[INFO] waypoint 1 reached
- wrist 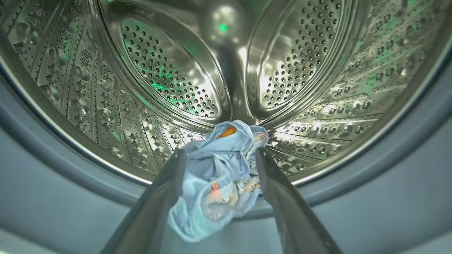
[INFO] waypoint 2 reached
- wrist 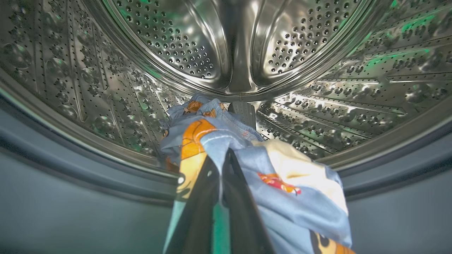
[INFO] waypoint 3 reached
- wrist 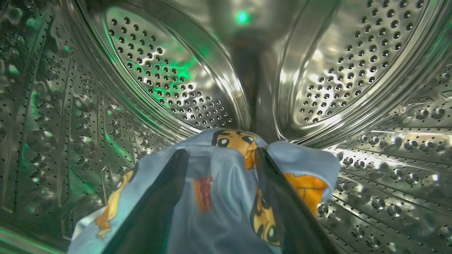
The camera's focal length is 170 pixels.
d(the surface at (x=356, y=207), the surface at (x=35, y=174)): 37.9 cm
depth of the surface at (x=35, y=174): 17.2 cm
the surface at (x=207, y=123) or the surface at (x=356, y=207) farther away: The surface at (x=207, y=123)
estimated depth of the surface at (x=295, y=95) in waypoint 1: 39.4 cm
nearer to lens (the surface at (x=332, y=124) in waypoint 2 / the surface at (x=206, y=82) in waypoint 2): The surface at (x=332, y=124) in waypoint 2
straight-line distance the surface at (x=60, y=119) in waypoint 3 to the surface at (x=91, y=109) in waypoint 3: 4.5 cm
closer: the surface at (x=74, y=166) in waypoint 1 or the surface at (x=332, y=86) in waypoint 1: The surface at (x=74, y=166) in waypoint 1
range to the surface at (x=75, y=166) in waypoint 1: 14.8 cm
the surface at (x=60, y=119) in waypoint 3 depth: 21.2 cm
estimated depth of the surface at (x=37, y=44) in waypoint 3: 19.5 cm
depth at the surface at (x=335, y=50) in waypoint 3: 24.8 cm
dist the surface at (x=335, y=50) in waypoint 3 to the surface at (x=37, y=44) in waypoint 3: 39.4 cm
